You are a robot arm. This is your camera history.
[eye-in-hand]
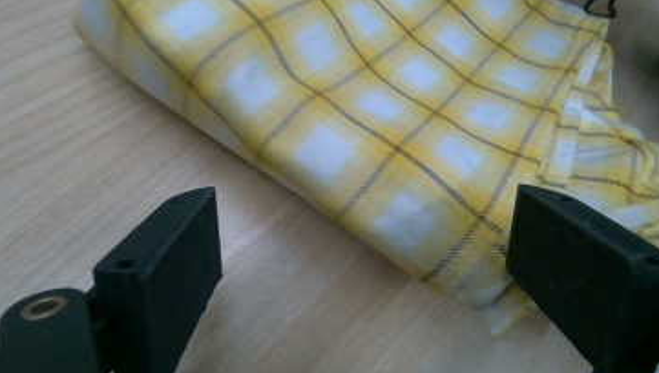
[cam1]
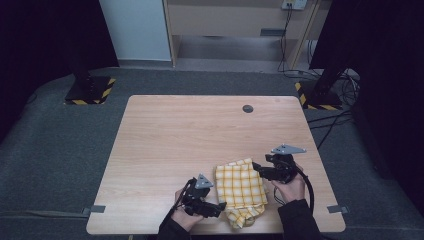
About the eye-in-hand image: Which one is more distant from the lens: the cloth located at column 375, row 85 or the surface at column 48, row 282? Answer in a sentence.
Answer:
The cloth located at column 375, row 85 sits farther back.
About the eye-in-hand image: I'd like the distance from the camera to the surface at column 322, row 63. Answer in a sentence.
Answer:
The depth is 13.3 cm.
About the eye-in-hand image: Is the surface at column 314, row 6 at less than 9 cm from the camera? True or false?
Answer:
false
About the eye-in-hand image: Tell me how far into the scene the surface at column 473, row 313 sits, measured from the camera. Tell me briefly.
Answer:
About 14.2 cm.
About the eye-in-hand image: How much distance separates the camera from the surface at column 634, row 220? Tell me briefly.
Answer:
Maybe 13.7 cm.
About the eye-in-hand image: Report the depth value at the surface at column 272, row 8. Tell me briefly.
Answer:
12.9 cm or so.
